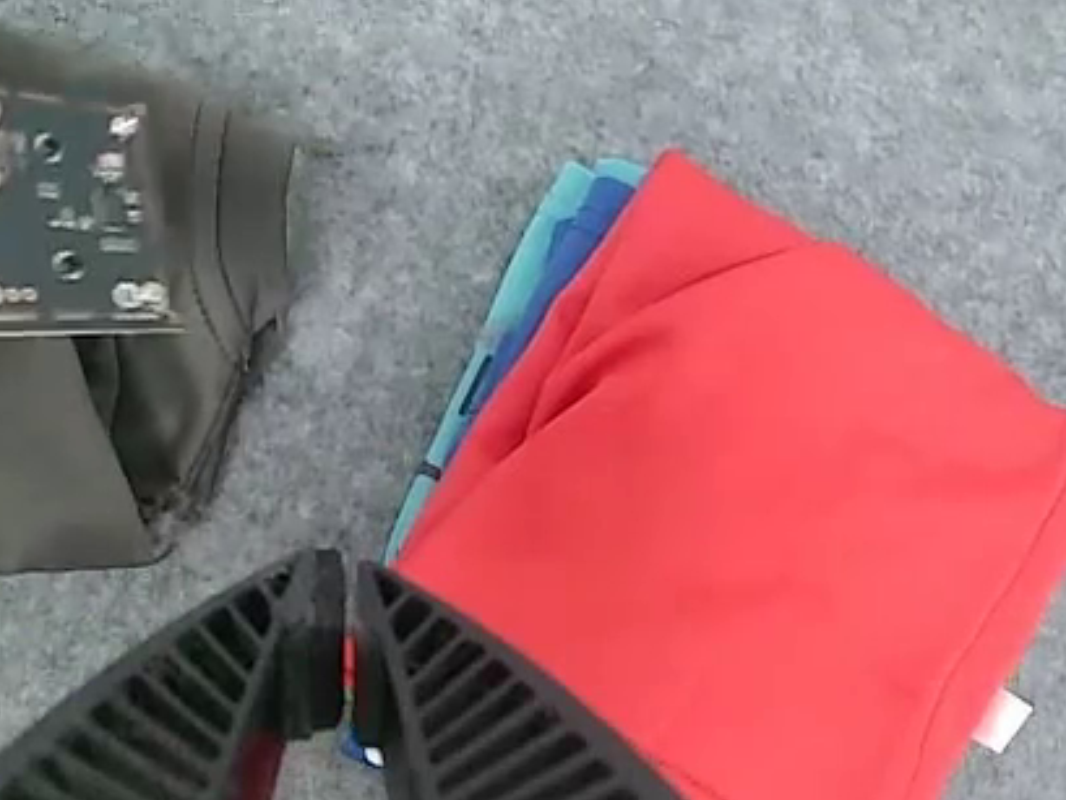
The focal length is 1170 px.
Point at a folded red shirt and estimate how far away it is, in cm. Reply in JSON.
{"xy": [767, 527], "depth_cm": 29.0}
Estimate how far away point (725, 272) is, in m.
0.291
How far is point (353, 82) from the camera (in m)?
0.337
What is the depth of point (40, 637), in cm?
29.5
